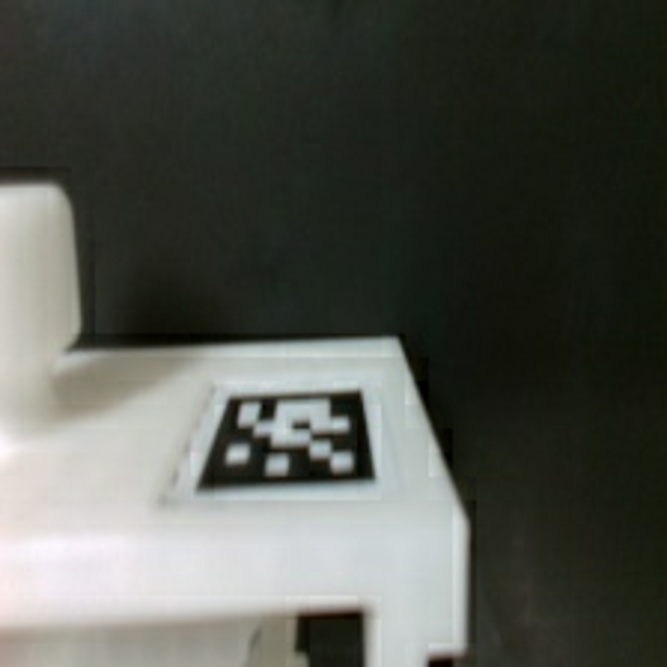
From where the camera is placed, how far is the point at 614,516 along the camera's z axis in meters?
0.09

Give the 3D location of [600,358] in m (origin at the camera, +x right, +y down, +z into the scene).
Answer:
(0.050, 0.003, 0.090)

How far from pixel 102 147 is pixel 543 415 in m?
0.09

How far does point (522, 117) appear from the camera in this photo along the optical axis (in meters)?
0.08

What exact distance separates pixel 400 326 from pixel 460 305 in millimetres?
11

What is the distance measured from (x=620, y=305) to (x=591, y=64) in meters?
0.03

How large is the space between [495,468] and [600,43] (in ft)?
0.15

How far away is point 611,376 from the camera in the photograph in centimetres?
9.0

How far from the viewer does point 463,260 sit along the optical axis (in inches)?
3.45

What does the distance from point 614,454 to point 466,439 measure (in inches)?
1.14

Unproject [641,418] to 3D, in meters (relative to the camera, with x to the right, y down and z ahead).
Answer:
(0.059, 0.010, 0.091)

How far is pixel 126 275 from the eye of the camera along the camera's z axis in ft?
0.29

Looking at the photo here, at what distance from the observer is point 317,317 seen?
90 millimetres

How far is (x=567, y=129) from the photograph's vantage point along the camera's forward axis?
84 mm

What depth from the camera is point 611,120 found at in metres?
0.08

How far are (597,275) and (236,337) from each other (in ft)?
0.22

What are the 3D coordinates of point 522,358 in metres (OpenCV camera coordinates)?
(0.035, 0.003, 0.090)

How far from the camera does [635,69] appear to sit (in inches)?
3.25
